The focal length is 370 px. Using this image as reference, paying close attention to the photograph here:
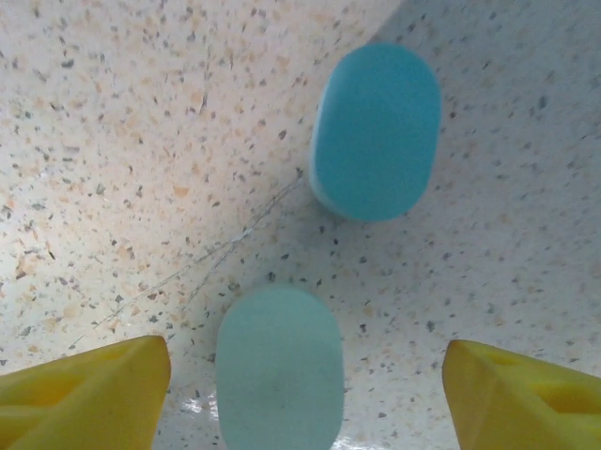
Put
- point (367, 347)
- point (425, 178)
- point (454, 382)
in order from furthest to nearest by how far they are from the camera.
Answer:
1. point (367, 347)
2. point (425, 178)
3. point (454, 382)

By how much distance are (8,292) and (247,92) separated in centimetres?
11.0

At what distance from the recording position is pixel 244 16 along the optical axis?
5.37 inches

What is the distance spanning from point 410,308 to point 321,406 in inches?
2.11

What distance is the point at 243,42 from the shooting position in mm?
136

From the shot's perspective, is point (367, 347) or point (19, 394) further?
point (367, 347)

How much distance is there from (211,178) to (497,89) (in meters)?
0.12

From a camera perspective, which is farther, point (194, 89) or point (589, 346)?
point (589, 346)

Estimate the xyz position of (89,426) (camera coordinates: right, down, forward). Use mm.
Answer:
(-38, 36, 65)

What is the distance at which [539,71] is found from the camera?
0.15m

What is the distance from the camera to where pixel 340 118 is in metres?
0.12

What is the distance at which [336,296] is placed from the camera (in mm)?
141

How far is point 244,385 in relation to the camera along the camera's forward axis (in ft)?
0.36

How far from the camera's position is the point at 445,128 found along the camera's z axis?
147mm

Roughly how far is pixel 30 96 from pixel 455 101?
159 mm

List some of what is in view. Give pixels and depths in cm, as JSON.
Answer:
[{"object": "bench", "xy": [113, 141], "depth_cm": 13.0}, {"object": "pale mint case", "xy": [280, 371], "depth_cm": 11.2}, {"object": "deeper blue case", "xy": [376, 131], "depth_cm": 11.6}]

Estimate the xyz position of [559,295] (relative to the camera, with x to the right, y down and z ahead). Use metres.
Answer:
(0.110, 0.030, 0.154)

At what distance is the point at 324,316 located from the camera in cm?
11.6
